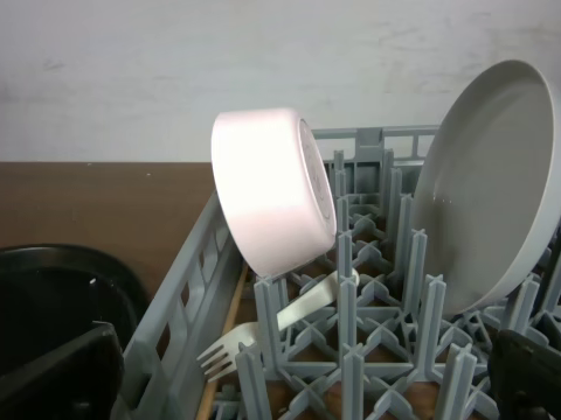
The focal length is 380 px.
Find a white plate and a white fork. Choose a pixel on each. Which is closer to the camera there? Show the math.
White plate: at (492, 188), depth: about 25.9 cm
White fork: at (320, 296), depth: about 31.2 cm
Depths: 25.9 < 31.2
Answer: white plate
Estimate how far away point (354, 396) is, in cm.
19.4
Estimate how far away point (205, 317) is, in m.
0.261
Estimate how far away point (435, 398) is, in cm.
25.5
